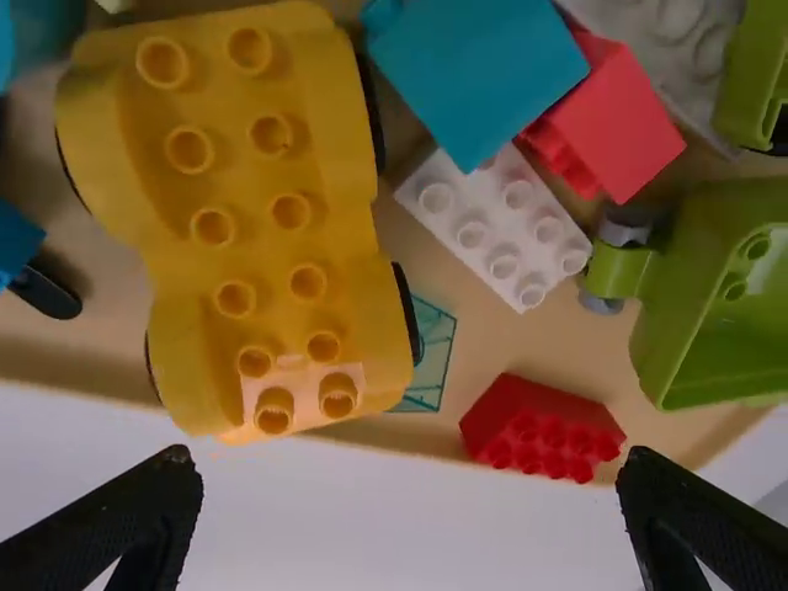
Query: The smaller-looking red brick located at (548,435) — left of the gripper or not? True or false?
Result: False
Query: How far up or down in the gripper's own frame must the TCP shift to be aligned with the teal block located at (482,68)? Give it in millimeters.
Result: Up by 72 mm
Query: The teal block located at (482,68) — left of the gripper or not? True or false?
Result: False
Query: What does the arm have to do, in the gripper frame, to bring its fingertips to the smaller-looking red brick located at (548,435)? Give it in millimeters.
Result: Right by 56 mm / down by 57 mm / forward by 75 mm
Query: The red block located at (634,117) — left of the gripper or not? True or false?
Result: False
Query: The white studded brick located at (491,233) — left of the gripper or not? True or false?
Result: False
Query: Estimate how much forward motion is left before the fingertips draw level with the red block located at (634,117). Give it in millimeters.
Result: 41 mm
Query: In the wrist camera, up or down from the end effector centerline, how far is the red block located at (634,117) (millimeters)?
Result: Up by 63 mm
